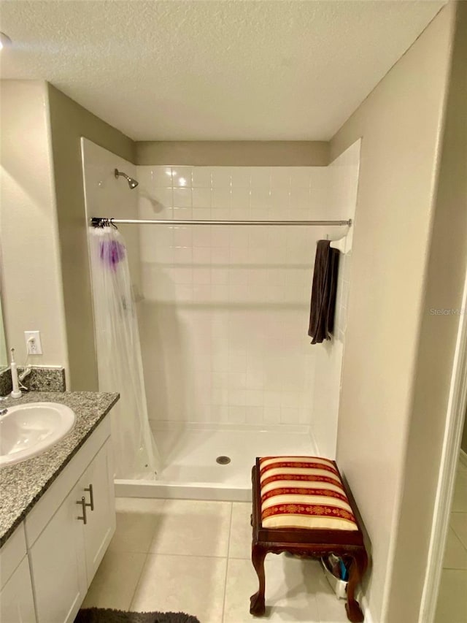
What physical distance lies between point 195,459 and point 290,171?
228 cm

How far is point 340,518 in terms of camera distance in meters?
1.50

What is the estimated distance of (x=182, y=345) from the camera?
2.90m

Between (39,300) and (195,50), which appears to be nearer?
(195,50)

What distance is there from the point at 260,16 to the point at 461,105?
2.14 ft

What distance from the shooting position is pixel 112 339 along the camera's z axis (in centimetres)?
208

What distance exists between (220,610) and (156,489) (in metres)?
0.81

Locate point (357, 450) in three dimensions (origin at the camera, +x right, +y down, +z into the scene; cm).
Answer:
(61, 68, 171)

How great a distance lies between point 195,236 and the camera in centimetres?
271

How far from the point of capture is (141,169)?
2.64m

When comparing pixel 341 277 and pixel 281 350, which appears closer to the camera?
pixel 341 277

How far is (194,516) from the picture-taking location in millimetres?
2094

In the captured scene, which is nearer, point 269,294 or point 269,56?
point 269,56

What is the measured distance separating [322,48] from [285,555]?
2.31 metres

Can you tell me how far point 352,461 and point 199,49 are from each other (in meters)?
1.93

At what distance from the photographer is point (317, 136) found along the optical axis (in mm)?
2381

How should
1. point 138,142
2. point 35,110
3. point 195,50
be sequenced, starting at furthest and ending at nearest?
1. point 138,142
2. point 35,110
3. point 195,50

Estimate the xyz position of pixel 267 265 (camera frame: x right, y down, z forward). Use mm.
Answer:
(266, -360, 2734)

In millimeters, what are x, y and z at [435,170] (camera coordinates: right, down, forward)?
(608, -424, 1051)

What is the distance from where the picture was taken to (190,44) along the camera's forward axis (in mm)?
1229

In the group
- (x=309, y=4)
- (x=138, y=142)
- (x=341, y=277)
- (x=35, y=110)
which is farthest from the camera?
(x=138, y=142)

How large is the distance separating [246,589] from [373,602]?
571mm

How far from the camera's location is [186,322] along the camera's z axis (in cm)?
287
